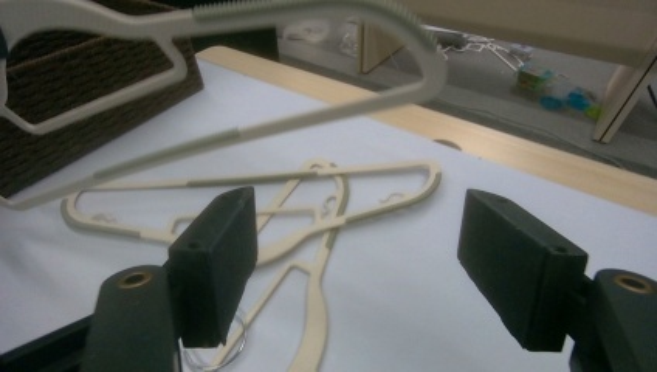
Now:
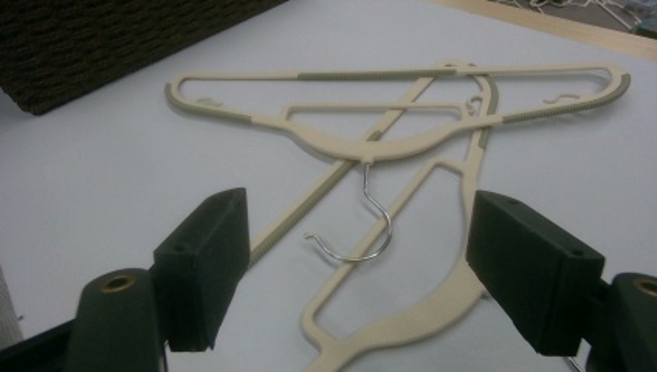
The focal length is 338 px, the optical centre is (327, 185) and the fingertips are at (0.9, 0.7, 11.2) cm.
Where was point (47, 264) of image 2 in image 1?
out of view
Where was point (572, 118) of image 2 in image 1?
[402, 212]
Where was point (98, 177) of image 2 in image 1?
out of view
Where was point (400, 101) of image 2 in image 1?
[269, 206]
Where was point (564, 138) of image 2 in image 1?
[392, 232]
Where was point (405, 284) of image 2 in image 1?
out of view
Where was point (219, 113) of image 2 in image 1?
[111, 230]
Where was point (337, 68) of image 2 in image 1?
[222, 174]
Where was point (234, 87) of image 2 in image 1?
[128, 199]
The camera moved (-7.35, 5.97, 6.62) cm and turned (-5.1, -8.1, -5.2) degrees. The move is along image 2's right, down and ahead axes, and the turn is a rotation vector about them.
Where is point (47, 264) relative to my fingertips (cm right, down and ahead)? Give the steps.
Match in image 1: out of view, so can't triangulate
Depth ≈ 21.8 cm
Right of the camera ≈ -18.3 cm
Down from the camera ≈ 5.1 cm
From the fingertips = (right, down, depth) - fingertips = (-18.3, 5.1, 21.8) - (0.9, 0.7, 11.2) = (-19.2, 4.4, 10.6) cm
Would the fingertips close on that exact spot? no
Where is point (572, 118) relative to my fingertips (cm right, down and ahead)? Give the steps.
Match in image 1: (402, 212)
Lens distortion: small
Corrected for the turn = (402, 212) rotated by (5.1, 8.1, 5.2) degrees = (452, 192)
Disparity in x = 452 - 572 = -120 px
Pixels from centre = 452 - 327 = 125 px
Depth = (focal length · move right - pixels from centre · move ahead) / disparity = (338 · (-7.35) - 125 · 6.62) / (-120) = (-2484.3 - 827.5) / (-120) = -3311.8 / (-120) = 27.6 cm
Right of the camera ≈ 20.2 cm
Down from the camera ≈ -5.6 cm
From the fingertips = (right, down, depth) - fingertips = (20.2, -5.6, 27.6) - (0.9, 0.7, 11.2) = (19.3, -6.3, 16.4) cm
Would the fingertips close on that exact spot? no
